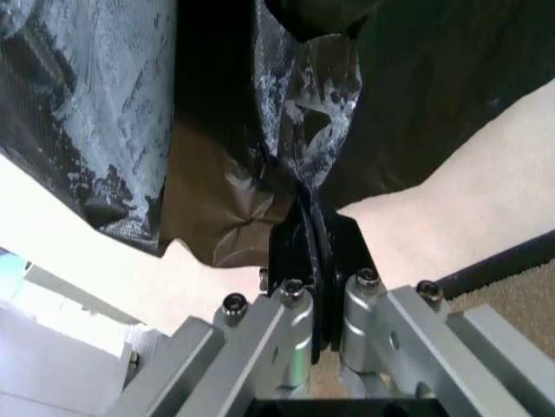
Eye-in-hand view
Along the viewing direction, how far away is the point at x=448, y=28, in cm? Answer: Close to 19.3 centimeters.
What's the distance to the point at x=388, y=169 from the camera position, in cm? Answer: Estimated at 27.4 centimeters.
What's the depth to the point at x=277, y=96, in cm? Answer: It's about 12.2 centimeters away.
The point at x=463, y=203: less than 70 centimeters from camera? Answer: Yep
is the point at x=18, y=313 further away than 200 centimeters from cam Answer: Nope
